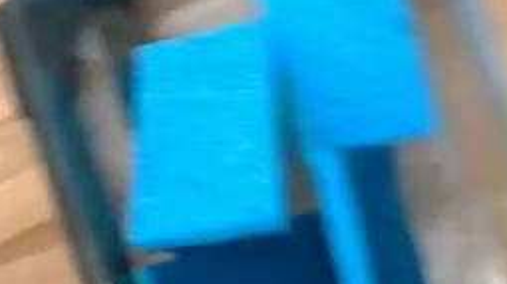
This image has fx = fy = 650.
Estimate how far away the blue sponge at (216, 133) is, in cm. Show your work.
Actual span ≈ 6.2 cm
Edges: (135, 143), (279, 127)
Apparent span = sqrt((279 - 135)^2 + (143 - 127)^2) = 145 px
Depth = focal length * actual span / apparent span = 650 * 6.2 / 145 = 27.8 cm
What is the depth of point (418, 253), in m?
0.296
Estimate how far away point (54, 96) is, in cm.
33.5
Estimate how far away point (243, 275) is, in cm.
26.4
